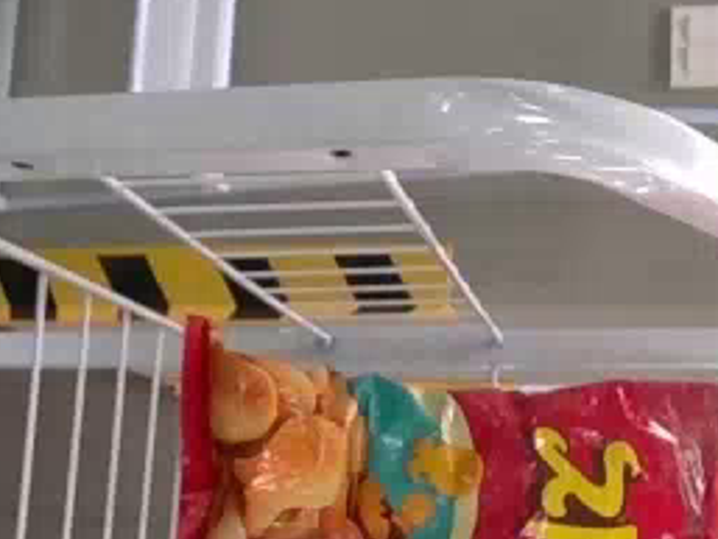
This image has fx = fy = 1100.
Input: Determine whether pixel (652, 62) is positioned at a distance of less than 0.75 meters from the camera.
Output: no
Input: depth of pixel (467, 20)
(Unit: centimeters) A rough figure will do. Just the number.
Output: 165
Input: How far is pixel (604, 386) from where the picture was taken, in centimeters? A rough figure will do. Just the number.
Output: 42
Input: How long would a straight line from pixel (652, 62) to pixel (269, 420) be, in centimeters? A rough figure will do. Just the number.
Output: 129
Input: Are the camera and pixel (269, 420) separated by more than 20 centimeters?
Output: yes
